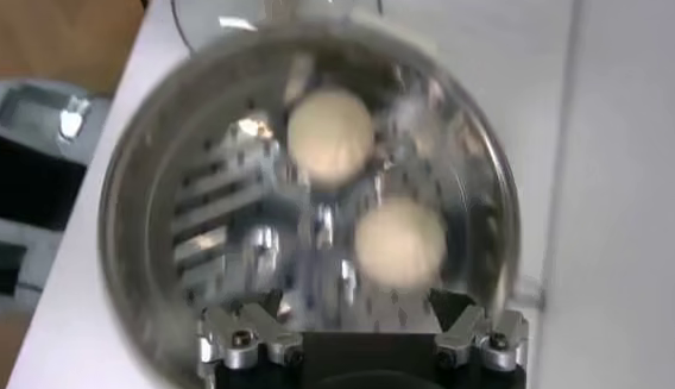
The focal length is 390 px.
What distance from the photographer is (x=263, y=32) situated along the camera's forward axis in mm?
297

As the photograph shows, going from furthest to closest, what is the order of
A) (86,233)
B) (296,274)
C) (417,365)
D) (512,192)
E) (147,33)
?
(147,33), (86,233), (296,274), (512,192), (417,365)

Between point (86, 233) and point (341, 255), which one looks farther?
point (86, 233)

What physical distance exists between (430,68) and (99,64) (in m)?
1.30

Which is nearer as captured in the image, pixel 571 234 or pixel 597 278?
pixel 597 278

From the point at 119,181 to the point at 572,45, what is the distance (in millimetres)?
642

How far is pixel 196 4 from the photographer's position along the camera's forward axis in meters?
0.53

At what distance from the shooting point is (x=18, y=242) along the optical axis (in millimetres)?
883

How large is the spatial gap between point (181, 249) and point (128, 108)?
26.5cm

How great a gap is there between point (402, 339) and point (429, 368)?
0.02 m

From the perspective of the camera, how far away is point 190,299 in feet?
1.04

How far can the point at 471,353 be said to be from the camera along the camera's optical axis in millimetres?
152

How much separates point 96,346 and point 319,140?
0.35 m

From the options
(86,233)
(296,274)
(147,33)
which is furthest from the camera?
(147,33)

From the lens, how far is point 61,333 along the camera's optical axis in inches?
16.99

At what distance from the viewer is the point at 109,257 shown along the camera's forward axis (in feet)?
0.82

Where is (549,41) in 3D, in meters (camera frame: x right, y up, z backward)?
(0.321, 0.232, -0.589)

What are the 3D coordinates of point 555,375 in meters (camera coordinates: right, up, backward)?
(0.255, -0.211, -0.445)

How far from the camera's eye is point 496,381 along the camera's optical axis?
5.47 inches

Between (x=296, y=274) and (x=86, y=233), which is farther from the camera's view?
(x=86, y=233)

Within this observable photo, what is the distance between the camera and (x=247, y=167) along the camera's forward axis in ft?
1.14

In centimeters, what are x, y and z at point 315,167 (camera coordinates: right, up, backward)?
(-1.8, 2.3, -32.7)

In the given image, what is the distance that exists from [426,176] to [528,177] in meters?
0.26
